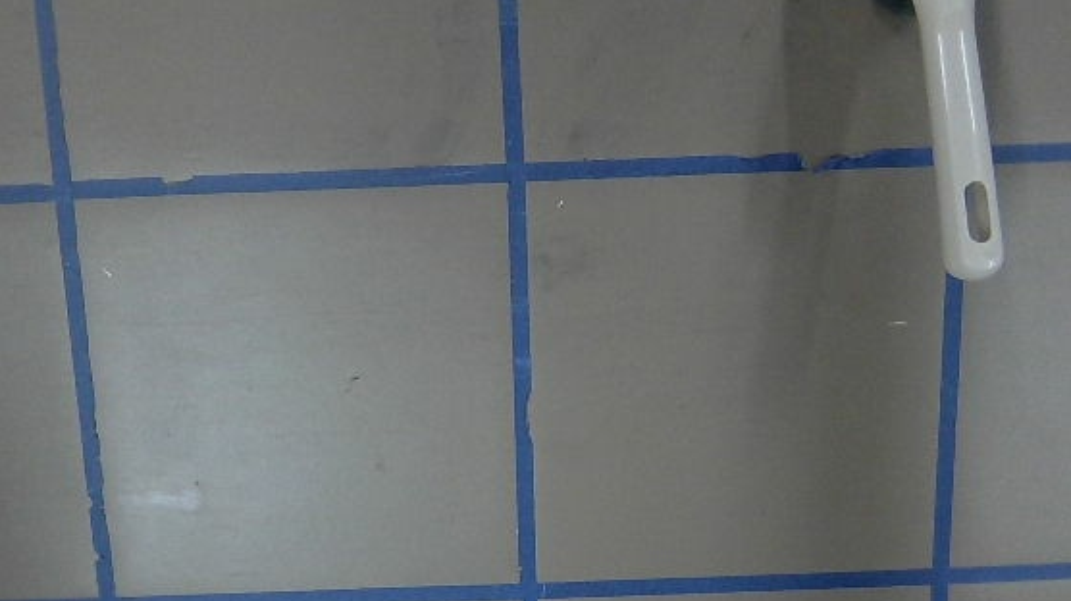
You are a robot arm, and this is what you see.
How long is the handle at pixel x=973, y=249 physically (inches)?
I make the handle at pixel x=973, y=249 about 4.8 in.
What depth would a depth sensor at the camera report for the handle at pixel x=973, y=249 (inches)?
That's 15.6 in.
